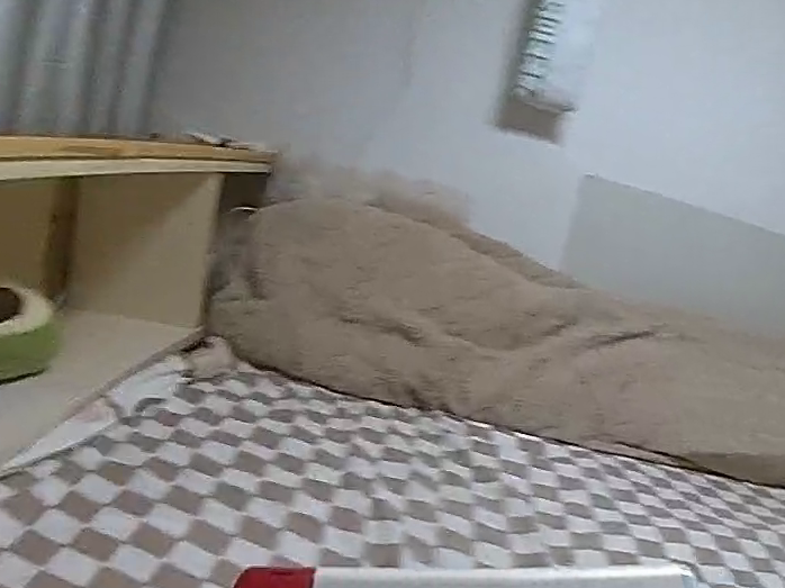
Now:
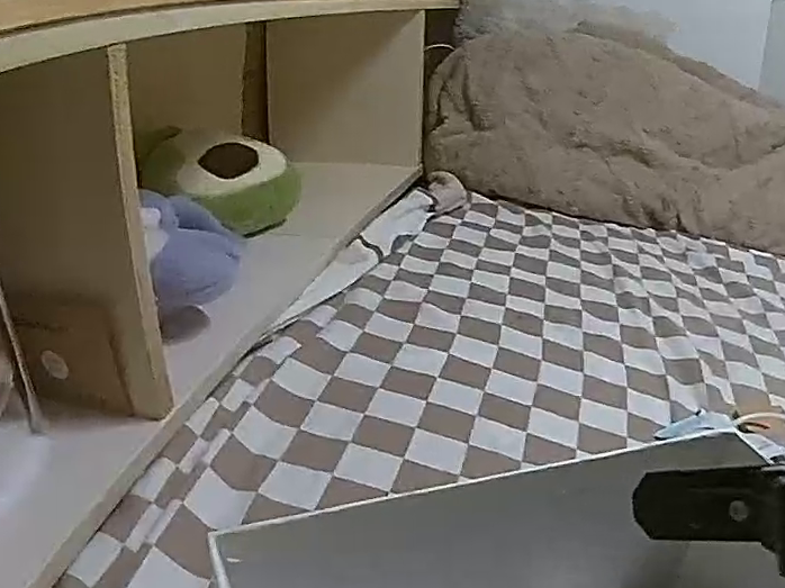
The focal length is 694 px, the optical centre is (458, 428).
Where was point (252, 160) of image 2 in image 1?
[16, 307]
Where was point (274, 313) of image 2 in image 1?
[0, 459]
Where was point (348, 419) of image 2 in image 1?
[25, 571]
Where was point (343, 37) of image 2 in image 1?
[136, 193]
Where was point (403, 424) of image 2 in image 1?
[72, 582]
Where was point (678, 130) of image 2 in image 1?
[453, 310]
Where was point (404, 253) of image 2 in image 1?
[146, 416]
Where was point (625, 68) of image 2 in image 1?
[409, 244]
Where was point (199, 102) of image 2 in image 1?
out of view
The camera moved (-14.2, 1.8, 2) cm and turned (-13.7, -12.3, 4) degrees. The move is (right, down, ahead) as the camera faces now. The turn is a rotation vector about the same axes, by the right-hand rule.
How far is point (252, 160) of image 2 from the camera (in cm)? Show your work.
Same point in image 1: (16, 307)
Lens distortion: too large to triangulate
Depth by eye ≈ 69.5 cm
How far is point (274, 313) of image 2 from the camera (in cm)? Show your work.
Same point in image 1: (0, 459)
Lens distortion: too large to triangulate
Depth by eye ≈ 59.0 cm
